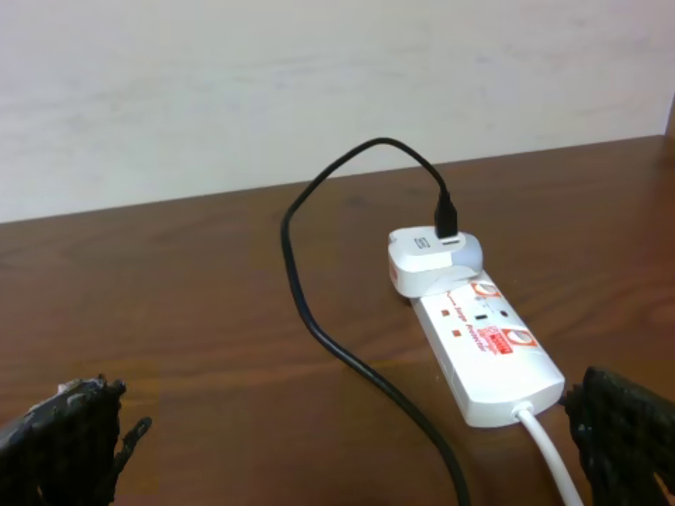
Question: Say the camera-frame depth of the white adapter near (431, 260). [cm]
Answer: Estimated at 33.9 centimeters.

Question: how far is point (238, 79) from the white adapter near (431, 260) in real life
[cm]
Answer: 35.3 centimeters

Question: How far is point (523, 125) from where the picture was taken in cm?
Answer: Looks like 62.5 centimeters.

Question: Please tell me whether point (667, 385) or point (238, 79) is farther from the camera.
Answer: The farther one is point (238, 79).

